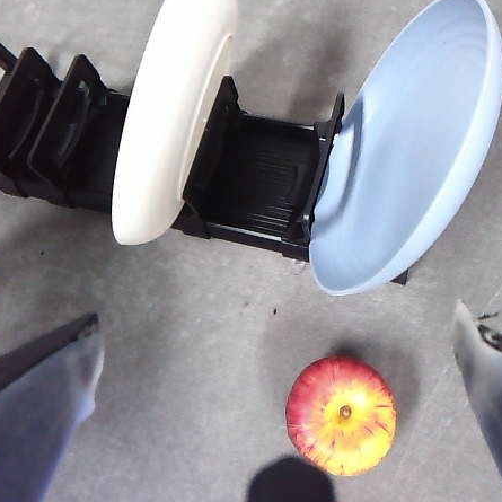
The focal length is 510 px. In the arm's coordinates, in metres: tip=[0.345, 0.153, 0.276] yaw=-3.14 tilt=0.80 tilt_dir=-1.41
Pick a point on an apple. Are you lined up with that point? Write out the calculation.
Apple: at (341, 413)
Going straight down, the gripper lands at: (327, 401)
Gap right in the picture ≈ 0.008 m
Gap up in the picture ≈ -0.006 m
Picture right, in the arm's axes = (cos(yaw), sin(yaw)) = (cos(-3.14), sin(-3.14)) = (-1.000, -0.002)
Picture up, in the arm's axes = (-sin(yaw), cos(yaw)) = (0.002, -1.000)
Move = gap right * picture right + gap up * picture up = 0.008 * (-1.000, -0.002) + (-0.006) * (0.002, -1.000) = (-0.008, 0.006) m
Goal = tip + move = (0.345, 0.153) + (-0.008, 0.006) = (0.337, 0.159) m
Distance to move = sqrt((-0.008)^2 + 0.006^2) = 0.010 m
Lined up (within 0.02 m)? 0.010 < 0.02, so yes
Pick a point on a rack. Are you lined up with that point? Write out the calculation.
Rack: at (252, 182)
Going straight down, the gripper lands at: (327, 401)
Gap right in the picture ≈ -0.064 m
Gap up in the picture ≈ 0.183 m
Picture right, in the arm's axes = (cos(yaw), sin(yaw)) = (cos(-3.14), sin(-3.14)) = (-1.000, -0.002)
Picture up, in the arm's axes = (-sin(yaw), cos(yaw)) = (0.002, -1.000)
Move = gap right * picture right + gap up * picture up = -0.064 * (-1.000, -0.002) + 0.183 * (0.002, -1.000) = (0.064, -0.183) m
Goal = tip + move = (0.345, 0.153) + (0.064, -0.183) = (0.409, -0.030) m
Distance to move = sqrt(0.064^2 + (-0.183)^2) = 0.194 m
Lined up (within 0.02 m)? 0.194 >= 0.02, so no
